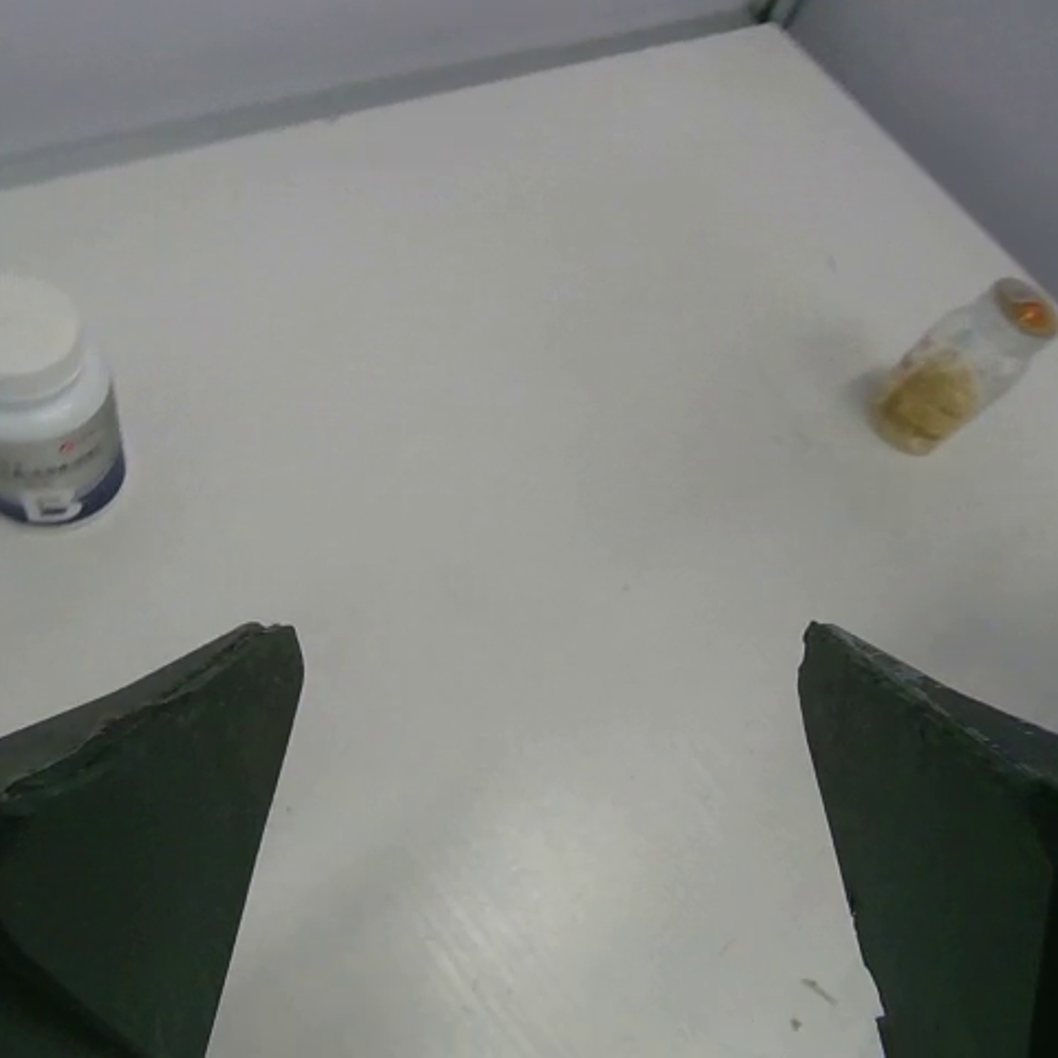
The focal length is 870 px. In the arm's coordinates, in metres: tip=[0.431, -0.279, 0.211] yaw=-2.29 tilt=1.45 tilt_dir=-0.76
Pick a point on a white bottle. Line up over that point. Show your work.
White bottle: at (25, 397)
Going straight down, the gripper lands at: (379, 859)
Gap right in the image ≈ -0.131 m
Gap up in the image ≈ 0.105 m
Image right, in the arm's axes = (cos(yaw), sin(yaw)) = (cos(-2.29), sin(-2.29)) = (-0.659, -0.752)
Image up, in the arm's axes = (-sin(yaw), cos(yaw)) = (0.752, -0.659)
Move = gap right * image right + gap up * image up = -0.131 * (-0.659, -0.752) + 0.105 * (0.752, -0.659) = (0.165, 0.029) m
Target = tip + move = (0.431, -0.279) + (0.165, 0.029) = (0.596, -0.250) m
Distance to move = sqrt(0.165^2 + 0.029^2) = 0.168 m
Lined up before moving (within 0.02 m)? 0.168 >= 0.02, so no
